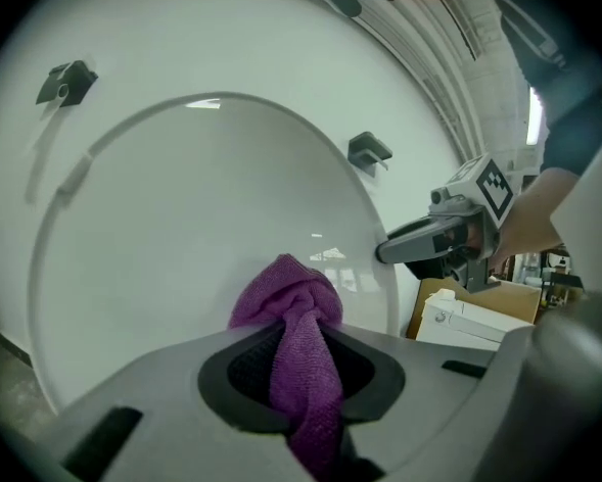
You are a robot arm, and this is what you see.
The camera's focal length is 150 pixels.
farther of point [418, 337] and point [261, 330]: point [418, 337]
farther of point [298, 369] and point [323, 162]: point [323, 162]
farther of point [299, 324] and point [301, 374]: point [299, 324]
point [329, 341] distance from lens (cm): 8
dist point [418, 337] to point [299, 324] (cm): 85
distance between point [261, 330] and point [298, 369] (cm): 3
